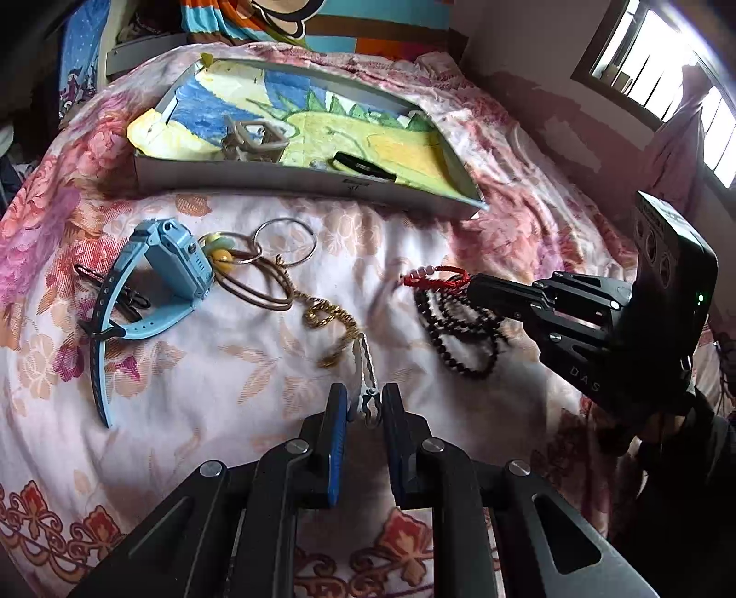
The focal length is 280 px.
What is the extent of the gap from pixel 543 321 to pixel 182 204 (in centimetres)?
25.1

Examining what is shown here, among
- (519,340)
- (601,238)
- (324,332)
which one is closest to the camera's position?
(324,332)

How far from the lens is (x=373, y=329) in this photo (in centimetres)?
17.6

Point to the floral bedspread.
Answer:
(207, 391)

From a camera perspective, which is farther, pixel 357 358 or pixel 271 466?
pixel 357 358

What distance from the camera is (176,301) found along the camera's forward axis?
0.445 ft

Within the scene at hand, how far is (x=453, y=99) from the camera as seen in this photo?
3.029 feet

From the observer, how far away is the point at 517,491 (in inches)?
2.06

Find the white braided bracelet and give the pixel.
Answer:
(367, 373)

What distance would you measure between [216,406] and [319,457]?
7.4cm

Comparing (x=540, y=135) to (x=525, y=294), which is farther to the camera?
(x=540, y=135)

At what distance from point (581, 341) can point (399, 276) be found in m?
0.14

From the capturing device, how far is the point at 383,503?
0.09m

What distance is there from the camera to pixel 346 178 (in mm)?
207

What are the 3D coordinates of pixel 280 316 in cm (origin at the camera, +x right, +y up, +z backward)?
(-4.8, 0.3, -16.0)

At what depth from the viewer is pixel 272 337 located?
0.15 m

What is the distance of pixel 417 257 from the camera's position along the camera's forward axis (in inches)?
9.38

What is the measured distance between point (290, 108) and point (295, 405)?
1.081 ft

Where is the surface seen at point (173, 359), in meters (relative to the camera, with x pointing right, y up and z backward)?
(-0.097, -0.020, -0.120)
